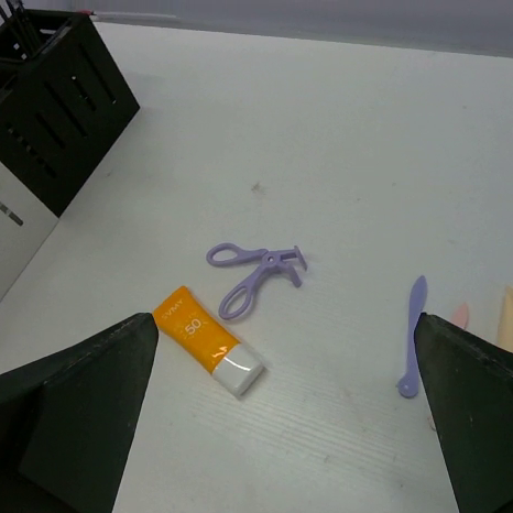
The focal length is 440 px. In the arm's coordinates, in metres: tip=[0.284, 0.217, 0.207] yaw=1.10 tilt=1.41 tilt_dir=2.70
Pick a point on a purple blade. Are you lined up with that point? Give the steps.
Purple blade: at (407, 385)
Spot straight below the gripper: (335, 433)
Gap right in the image: about 0.057 m
Gap up in the image: about 0.032 m
Image right, in the arm's axes = (cos(yaw), sin(yaw)) = (cos(1.10), sin(1.10)) = (0.454, 0.891)
Image up, in the arm's axes = (-sin(yaw), cos(yaw)) = (-0.891, 0.454)
Move = gap right * image right + gap up * image up = 0.057 * (0.454, 0.891) + 0.032 * (-0.891, 0.454) = (-0.003, 0.065) m
New position = tip + move = (0.284, 0.217) + (-0.003, 0.065) = (0.281, 0.282) m
Length of the move = sqrt((-0.003)^2 + 0.065^2) = 0.065 m
Lined up (within 0.02 m)? 0.065 >= 0.02, so no
